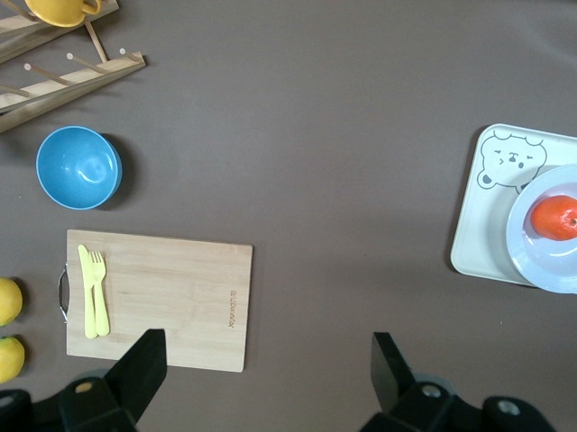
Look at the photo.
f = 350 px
- distance camera the plate seen at (527, 247)
Tell me briefly.
- The depth is 24.2 inches.
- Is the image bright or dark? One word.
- Bright
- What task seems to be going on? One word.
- Tidying
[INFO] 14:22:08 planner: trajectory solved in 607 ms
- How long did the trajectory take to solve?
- 607 ms
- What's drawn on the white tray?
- A cartoon bear
